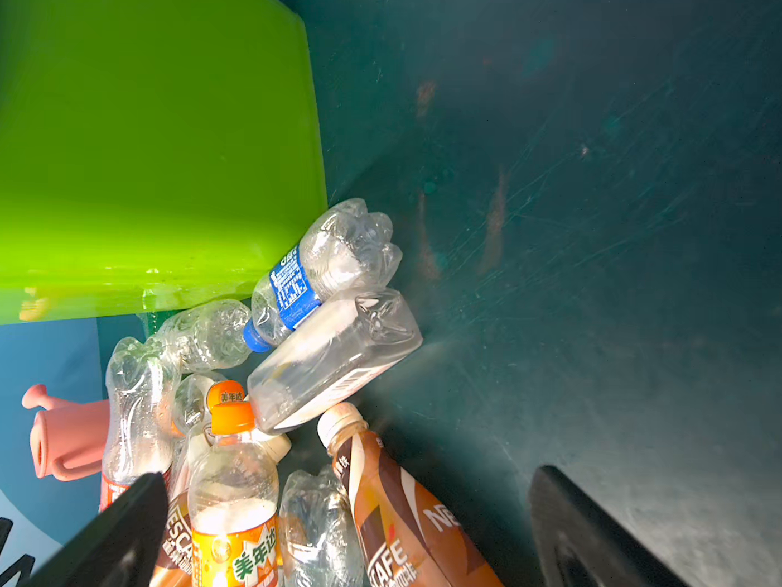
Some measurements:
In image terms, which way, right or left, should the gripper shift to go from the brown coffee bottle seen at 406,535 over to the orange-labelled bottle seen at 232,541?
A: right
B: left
B
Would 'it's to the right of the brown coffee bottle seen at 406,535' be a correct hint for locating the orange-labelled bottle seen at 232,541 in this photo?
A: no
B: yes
A
